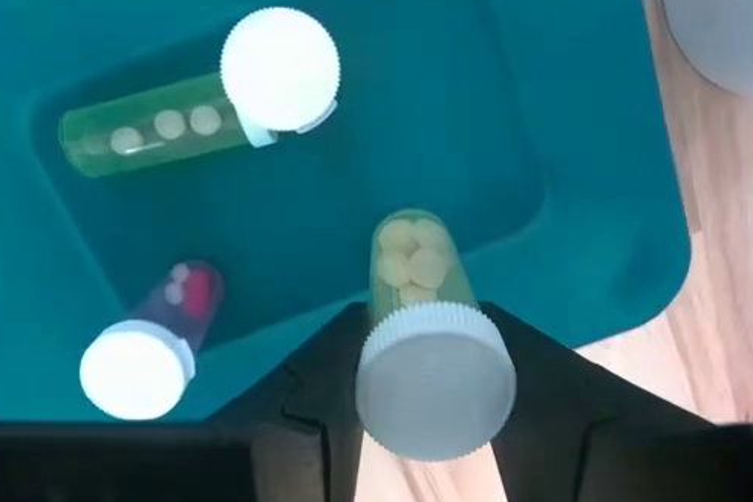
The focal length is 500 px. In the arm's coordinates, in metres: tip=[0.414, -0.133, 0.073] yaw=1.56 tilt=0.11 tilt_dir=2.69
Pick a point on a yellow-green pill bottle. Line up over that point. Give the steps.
Yellow-green pill bottle: at (415, 288)
Where the gripper would land: (424, 320)
Error right in the picture ≈ -0.004 m
Error up in the picture ≈ 0.013 m
Picture right, in the arm's axes = (cos(yaw), sin(yaw)) = (cos(1.56), sin(1.56)) = (0.011, 1.000)
Picture up, in the arm's axes = (-sin(yaw), cos(yaw)) = (-1.000, 0.011)
Move = error right * picture right + error up * picture up = -0.004 * (0.011, 1.000) + 0.013 * (-1.000, 0.011) = (-0.013, -0.004) m
Target = tip + move = (0.414, -0.133) + (-0.013, -0.004) = (0.401, -0.137) m
Distance to move = sqrt((-0.013)^2 + (-0.004)^2) = 0.014 m
Lined up to begin with (within 0.02 m)? 0.014 < 0.02, so yes
